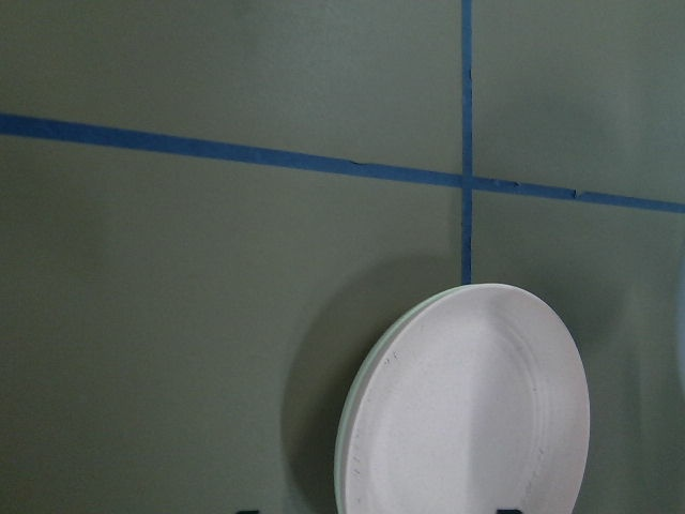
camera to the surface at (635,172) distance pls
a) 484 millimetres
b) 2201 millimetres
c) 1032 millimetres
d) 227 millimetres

a)

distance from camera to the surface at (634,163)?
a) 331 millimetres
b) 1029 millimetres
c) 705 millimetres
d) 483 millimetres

d)

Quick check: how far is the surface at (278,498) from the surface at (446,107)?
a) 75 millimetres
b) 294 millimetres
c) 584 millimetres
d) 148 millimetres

b)

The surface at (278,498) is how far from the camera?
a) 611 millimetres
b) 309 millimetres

b)

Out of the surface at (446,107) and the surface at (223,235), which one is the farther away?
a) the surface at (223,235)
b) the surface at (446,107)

b)

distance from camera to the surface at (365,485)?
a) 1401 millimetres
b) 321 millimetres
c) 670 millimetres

b)

